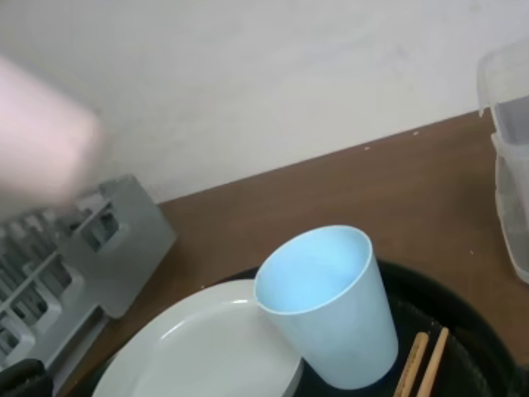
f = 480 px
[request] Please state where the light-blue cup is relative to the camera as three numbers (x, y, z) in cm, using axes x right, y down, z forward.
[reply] (2.8, 4.7, 32.5)
